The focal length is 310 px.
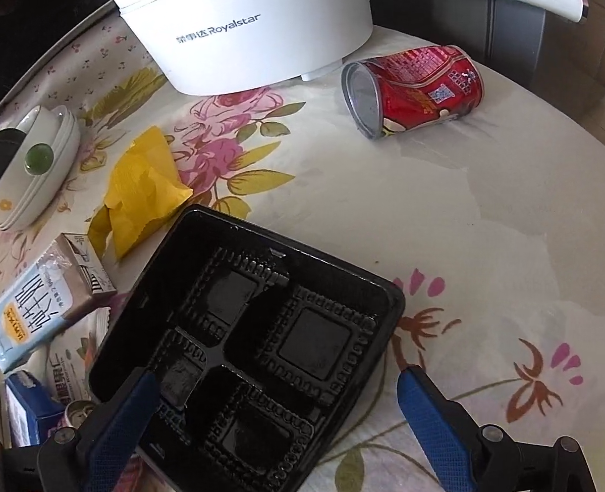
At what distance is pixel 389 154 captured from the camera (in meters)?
0.180

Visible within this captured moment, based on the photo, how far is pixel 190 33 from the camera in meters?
0.178

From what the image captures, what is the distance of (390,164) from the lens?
0.577 feet

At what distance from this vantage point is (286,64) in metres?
0.214

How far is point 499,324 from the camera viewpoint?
120mm

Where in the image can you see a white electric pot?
[237, 4]

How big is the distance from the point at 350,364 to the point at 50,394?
19.6cm

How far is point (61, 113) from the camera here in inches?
10.25

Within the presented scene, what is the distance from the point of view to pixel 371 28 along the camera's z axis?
23.7 cm

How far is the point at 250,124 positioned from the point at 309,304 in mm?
154

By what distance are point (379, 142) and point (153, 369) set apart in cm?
18.9

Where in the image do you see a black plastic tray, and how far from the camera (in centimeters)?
(257, 358), 13.5 centimeters

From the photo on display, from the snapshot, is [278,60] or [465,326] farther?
[278,60]

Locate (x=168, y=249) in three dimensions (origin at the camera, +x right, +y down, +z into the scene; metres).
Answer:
(-0.066, 0.001, 0.144)

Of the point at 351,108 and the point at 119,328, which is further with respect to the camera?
the point at 351,108

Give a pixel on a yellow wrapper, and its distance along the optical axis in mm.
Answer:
(141,186), 191 mm

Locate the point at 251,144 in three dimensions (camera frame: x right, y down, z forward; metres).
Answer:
(-0.035, -0.073, 0.213)

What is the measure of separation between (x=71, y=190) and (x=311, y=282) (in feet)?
0.940

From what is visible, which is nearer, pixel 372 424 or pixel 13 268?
pixel 372 424

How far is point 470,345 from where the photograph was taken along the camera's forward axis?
120 millimetres
